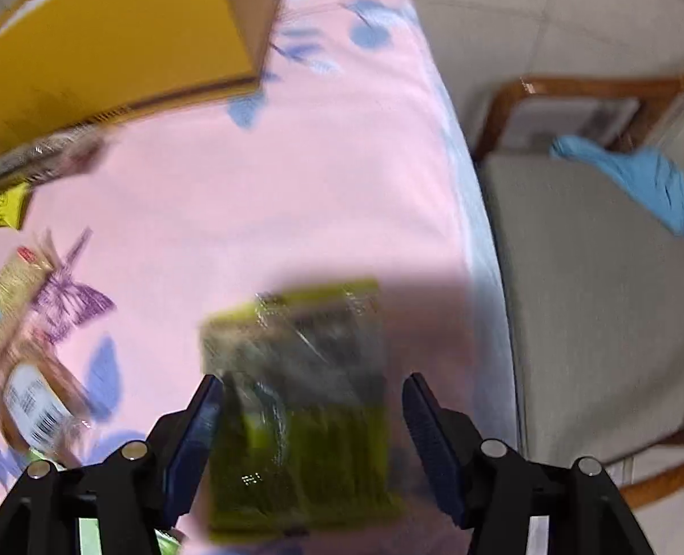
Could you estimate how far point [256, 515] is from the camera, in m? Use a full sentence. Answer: Point [256, 515] appears at a camera distance of 0.116 metres.
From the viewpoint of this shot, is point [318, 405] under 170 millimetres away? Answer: Yep
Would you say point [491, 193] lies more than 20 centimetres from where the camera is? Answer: Yep
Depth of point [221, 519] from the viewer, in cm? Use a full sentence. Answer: From where the picture was taken, point [221, 519] is about 11.6 centimetres away.
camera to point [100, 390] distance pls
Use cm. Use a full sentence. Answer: The camera is separated from point [100, 390] by 14.2 centimetres.
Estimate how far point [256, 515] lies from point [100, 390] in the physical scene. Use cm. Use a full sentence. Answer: The 3D distance between point [100, 390] and point [256, 515] comes to 10.1 centimetres.
